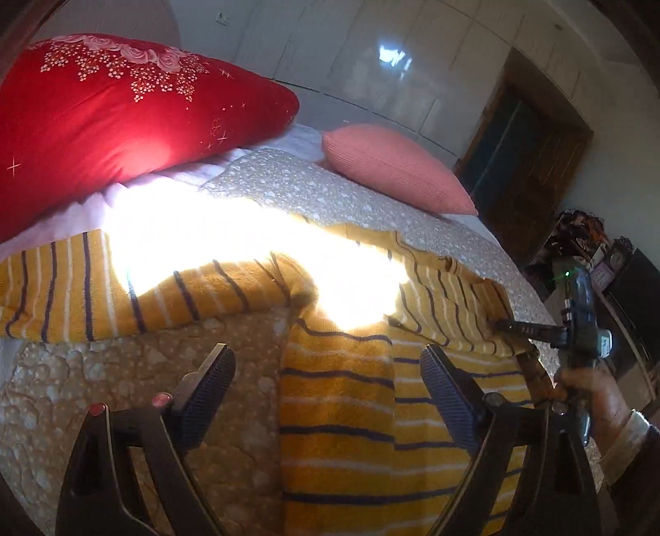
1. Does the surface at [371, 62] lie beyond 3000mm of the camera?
no
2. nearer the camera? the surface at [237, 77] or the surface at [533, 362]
the surface at [533, 362]
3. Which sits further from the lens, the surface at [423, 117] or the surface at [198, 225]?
the surface at [423, 117]
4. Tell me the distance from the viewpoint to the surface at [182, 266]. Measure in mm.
approx. 202mm
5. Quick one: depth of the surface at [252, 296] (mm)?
approx. 200mm
